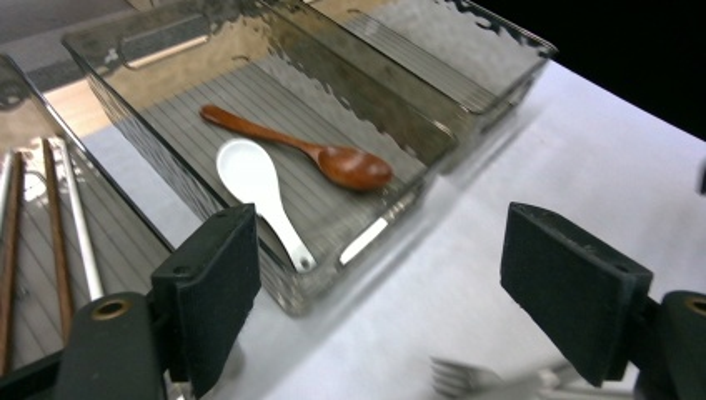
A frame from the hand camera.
**Is the spot at pixel <270, 285> nearer than 0.16m to the camera or not? Write 1 for yes and 0 for no.**
0

**Is the spot at pixel <535, 182> nearer than 0.2m to the camera or not? Write 1 for yes and 0 for no.**
0

**Is the spot at pixel <82, 129> nearer than 0.6m to the camera or not? Write 1 for yes and 0 for no.**
1

**Is the spot at pixel <325, 285> nearer than 0.1m to the camera or not? Write 1 for yes and 0 for no.**
0

